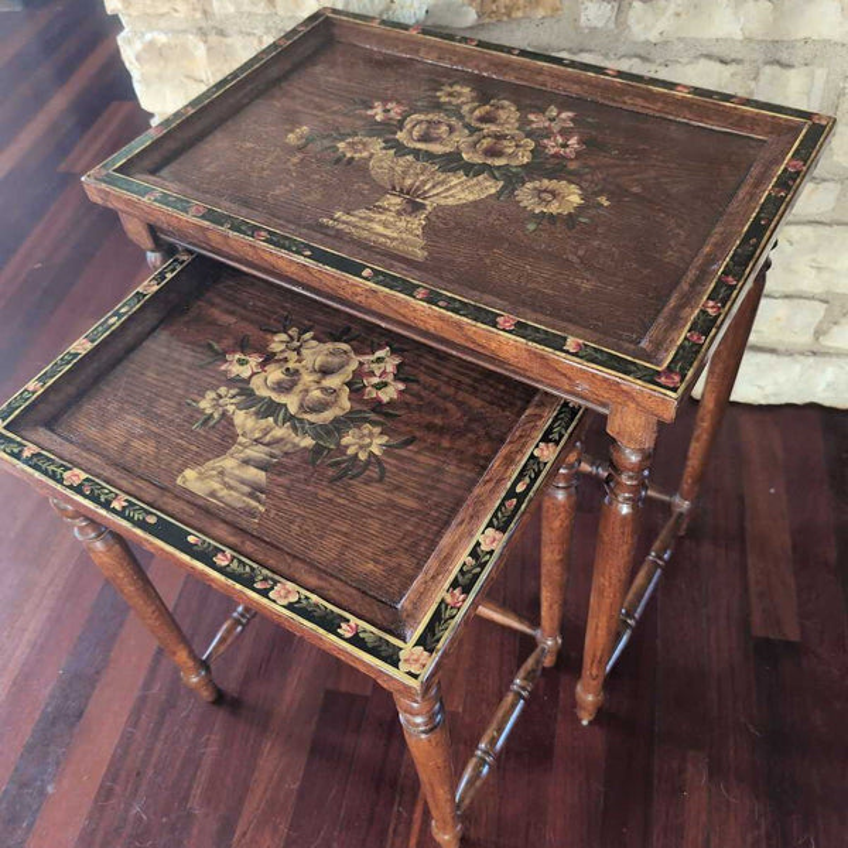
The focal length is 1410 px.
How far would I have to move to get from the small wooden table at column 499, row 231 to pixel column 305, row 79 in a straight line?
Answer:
About 0.32 m.
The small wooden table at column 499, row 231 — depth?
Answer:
About 1.21 m.
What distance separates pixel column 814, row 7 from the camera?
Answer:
About 1.38 m.
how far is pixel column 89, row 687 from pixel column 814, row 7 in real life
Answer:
About 1.04 m.
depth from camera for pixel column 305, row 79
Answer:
About 1.40 m.
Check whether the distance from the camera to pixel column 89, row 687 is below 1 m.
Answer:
No.
